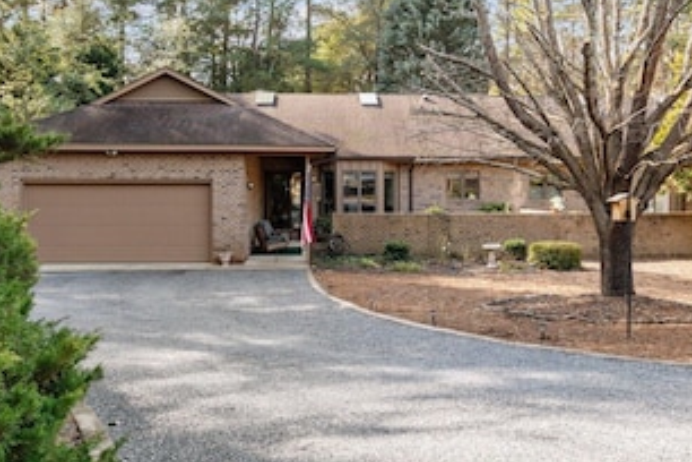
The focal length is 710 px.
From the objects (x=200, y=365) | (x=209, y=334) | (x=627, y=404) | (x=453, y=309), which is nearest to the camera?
(x=627, y=404)

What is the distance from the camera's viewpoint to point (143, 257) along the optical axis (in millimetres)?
16303

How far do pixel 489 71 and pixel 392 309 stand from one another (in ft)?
12.7

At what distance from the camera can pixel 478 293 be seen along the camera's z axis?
12.4 meters

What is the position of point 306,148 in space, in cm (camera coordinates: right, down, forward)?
(-91, -192, 1634)

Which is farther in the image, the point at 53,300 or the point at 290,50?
the point at 290,50

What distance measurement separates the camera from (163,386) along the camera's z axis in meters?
6.35

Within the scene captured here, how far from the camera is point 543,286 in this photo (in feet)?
43.0

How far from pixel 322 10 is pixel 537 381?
31.1 meters

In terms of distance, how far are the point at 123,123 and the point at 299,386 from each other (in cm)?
1218

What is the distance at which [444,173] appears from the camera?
2158 centimetres

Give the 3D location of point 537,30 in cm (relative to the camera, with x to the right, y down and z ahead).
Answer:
(289, -304, 1066)

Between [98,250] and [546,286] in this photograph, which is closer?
[546,286]

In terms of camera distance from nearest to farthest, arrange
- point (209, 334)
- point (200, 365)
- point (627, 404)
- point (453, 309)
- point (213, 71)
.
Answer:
point (627, 404) → point (200, 365) → point (209, 334) → point (453, 309) → point (213, 71)

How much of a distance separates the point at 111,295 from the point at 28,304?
7.61 metres

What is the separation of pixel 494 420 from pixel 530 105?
269 inches

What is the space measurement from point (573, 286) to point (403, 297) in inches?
136

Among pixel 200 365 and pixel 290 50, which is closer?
pixel 200 365

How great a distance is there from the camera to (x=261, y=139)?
53.9 ft

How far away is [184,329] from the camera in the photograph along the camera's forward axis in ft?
29.7

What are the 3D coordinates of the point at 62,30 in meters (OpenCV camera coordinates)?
(-7.57, -5.36, 18.84)

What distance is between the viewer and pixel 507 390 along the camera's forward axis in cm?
611

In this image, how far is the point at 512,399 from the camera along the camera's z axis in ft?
19.1
